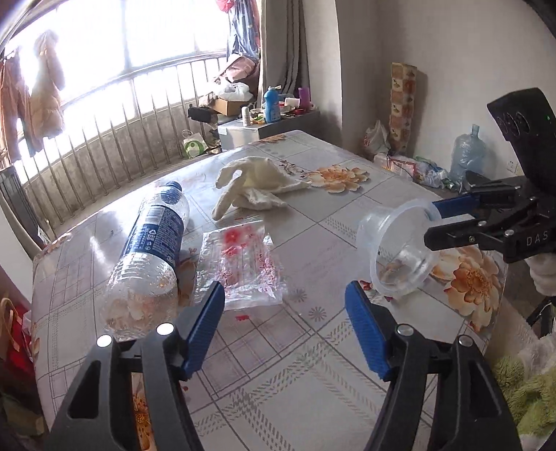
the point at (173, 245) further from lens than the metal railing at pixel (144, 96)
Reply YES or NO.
NO.
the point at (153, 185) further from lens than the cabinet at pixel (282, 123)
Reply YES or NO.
NO.
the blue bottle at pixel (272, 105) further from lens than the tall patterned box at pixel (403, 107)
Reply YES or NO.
NO.
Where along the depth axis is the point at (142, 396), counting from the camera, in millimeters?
Around 114 mm.
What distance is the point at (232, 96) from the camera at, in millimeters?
1384 mm from the camera.
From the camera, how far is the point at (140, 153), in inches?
I'd say 71.9 in.
